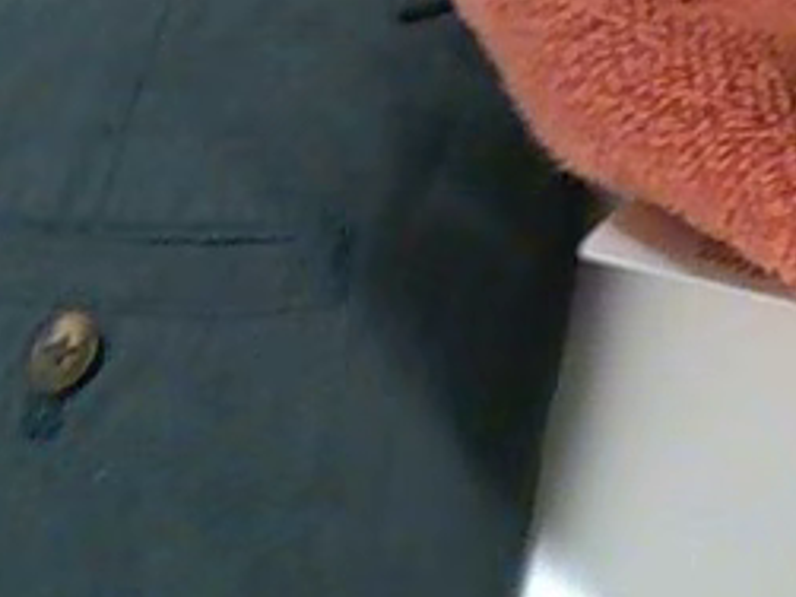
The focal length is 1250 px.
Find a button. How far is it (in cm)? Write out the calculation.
Pixel: (65, 354)
Opposite edges: (45, 393), (85, 313)
Apparent span = √((85 − 45)² + (393 − 313)²) = 89 px
True span ≈ 1.6 cm
Distance = focal length × true span ÷ apparent span = 1250 × 1.6 ÷ 89 = 22.5 cm
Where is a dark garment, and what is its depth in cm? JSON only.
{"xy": [45, 535], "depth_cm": 20.7}
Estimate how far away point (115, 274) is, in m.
0.23
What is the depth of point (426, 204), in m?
0.20
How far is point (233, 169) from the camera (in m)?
0.23
